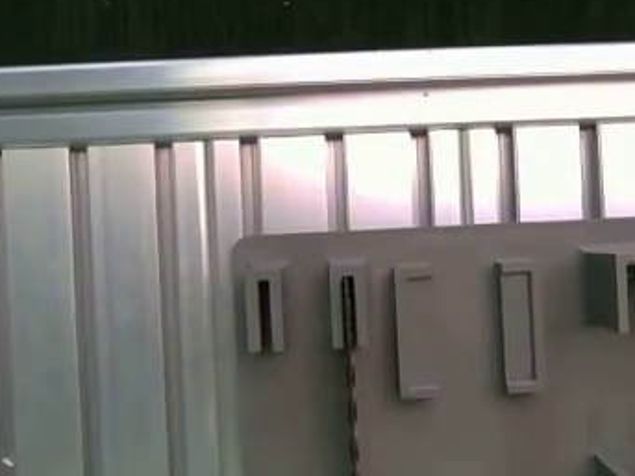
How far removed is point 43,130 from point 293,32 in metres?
0.875

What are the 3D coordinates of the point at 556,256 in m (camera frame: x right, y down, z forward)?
(0.110, 0.008, 0.330)

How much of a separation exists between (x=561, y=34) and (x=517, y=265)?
0.949m

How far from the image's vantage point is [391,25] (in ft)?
3.817

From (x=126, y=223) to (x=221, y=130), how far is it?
0.201 feet

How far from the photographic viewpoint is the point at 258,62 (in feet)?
1.120

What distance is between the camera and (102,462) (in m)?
0.345

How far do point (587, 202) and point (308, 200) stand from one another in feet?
0.429

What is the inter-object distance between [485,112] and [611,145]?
6.1 centimetres

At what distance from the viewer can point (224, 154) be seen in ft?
1.124

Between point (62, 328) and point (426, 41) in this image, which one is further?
point (426, 41)

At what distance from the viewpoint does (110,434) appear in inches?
13.56

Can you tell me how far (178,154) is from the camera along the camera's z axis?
13.52 inches

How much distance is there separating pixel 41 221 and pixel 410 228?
170mm

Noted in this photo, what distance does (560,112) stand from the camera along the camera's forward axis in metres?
0.337

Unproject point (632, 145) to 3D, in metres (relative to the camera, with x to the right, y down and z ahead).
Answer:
(0.148, -0.044, 0.336)

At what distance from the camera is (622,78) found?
33.7 cm

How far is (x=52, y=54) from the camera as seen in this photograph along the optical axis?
3.901 ft

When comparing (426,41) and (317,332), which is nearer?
(317,332)

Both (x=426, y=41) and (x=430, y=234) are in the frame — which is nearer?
(x=430, y=234)

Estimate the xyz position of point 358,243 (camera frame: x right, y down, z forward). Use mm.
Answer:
(19, 2, 333)
